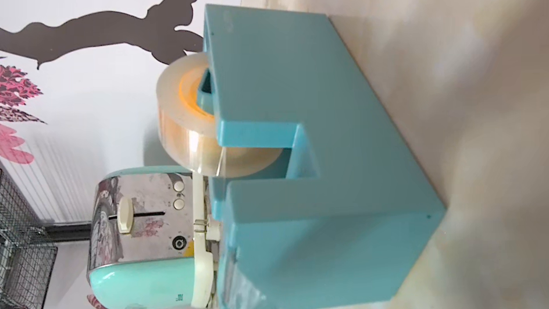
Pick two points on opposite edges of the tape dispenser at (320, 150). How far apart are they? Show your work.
Actual size: about 11.7 cm
Endpoints: (306, 13), (337, 306)
Size in the image = sqrt((337 - 306)^2 + (306 - 13)^2) = 295 px
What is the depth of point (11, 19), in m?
0.472
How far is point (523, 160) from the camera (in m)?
0.083
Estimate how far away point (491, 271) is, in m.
0.092
